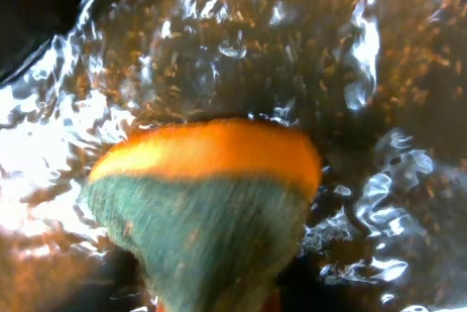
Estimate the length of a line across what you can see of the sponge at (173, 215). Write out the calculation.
Real size: about 5.4 cm
Endpoints: (94, 215), (305, 215)
Apparent size = 305 - 94 = 211 px
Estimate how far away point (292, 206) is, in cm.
7.3
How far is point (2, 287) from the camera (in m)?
0.117
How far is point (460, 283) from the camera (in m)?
0.092
